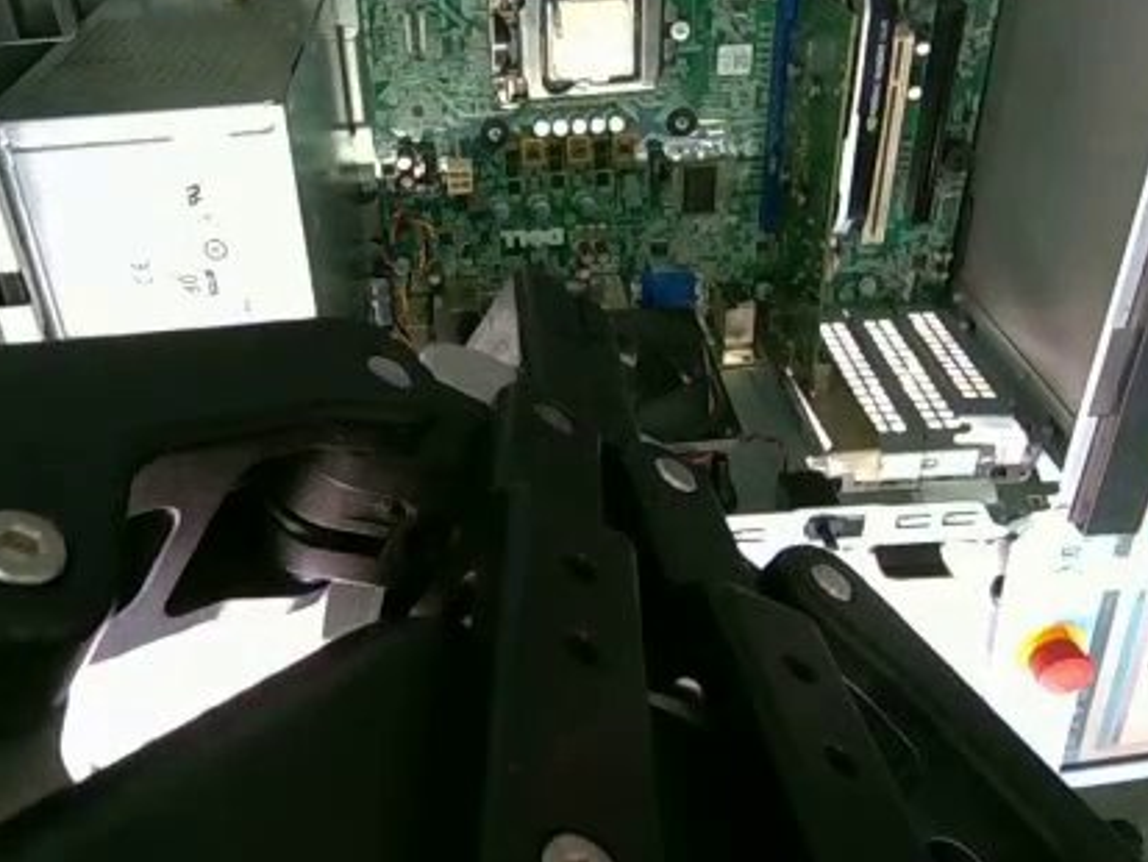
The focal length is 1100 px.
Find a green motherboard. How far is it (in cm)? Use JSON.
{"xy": [676, 29], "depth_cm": 41.8}
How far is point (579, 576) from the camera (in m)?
0.093
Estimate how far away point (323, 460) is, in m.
0.110
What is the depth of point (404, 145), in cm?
44.6
